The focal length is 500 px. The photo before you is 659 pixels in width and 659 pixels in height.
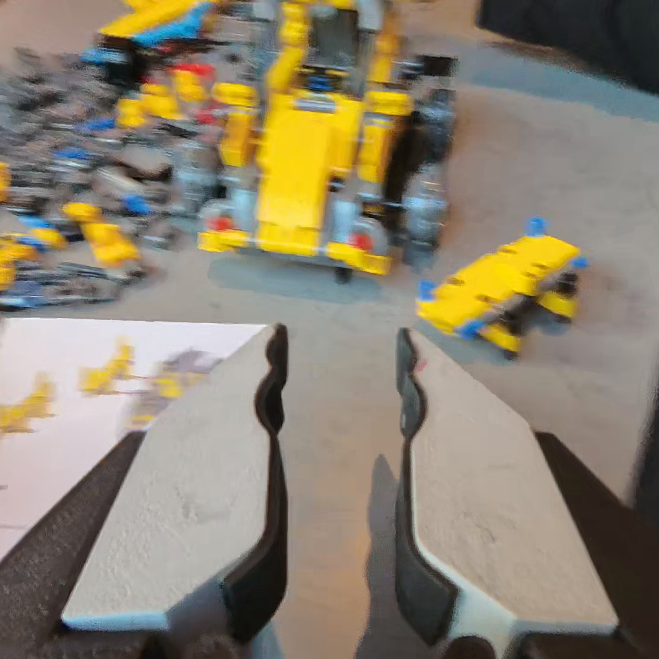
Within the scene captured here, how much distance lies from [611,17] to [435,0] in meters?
0.186

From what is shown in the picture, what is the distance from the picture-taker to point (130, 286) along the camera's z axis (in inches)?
10.02

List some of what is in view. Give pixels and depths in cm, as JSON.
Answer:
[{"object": "half-built vehicle", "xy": [310, 144], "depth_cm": 23.5}]

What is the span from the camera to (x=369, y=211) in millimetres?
238

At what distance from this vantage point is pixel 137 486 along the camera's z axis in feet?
0.266

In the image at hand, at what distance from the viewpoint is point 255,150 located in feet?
0.827

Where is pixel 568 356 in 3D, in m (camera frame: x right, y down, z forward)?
(0.105, 0.012, 0.215)

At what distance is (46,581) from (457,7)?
50.7 centimetres

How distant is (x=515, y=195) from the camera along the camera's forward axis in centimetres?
28.7

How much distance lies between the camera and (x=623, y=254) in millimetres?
253

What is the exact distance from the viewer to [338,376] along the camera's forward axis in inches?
8.43

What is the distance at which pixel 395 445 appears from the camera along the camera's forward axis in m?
0.192

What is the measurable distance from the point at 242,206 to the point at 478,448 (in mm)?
181

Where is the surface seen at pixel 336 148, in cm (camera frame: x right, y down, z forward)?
(0.4, -8.1, 23.5)
